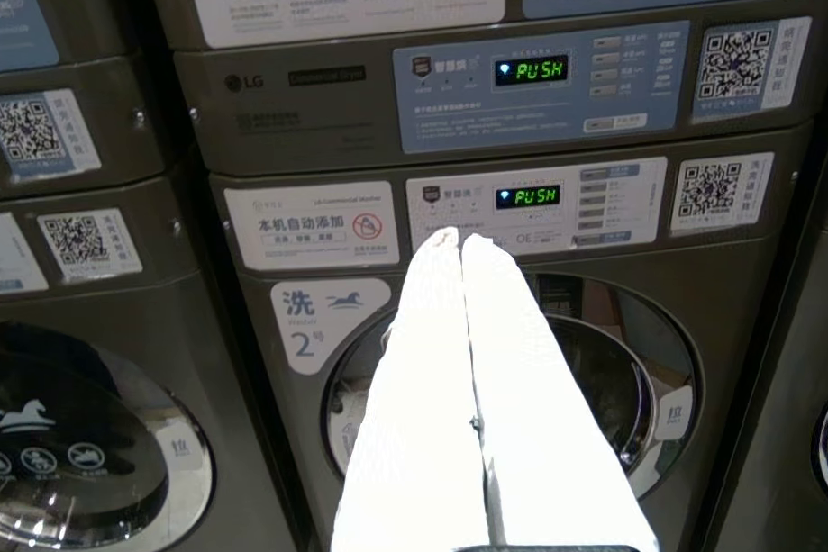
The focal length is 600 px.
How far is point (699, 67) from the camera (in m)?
0.58
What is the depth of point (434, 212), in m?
0.66
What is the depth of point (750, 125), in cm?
61.3
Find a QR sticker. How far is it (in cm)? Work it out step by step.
Pixel: (86, 235)
Opposite edges: (51, 249), (131, 240)
Apparent size = √((131 − 51)² + (249 − 240)²) = 81 px
True size ≈ 9.4 cm
Distance from the camera = focal length × true size / apparent size = 600 × 9.4 / 81 = 69.6 cm
